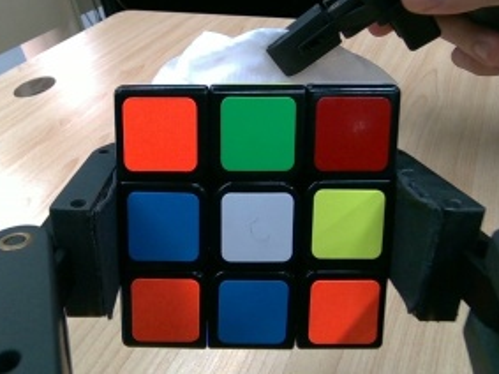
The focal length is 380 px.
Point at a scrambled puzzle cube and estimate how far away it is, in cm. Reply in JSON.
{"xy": [256, 170], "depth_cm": 8.1}
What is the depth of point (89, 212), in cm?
7.0
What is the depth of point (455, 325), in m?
0.17
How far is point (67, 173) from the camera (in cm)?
30.0
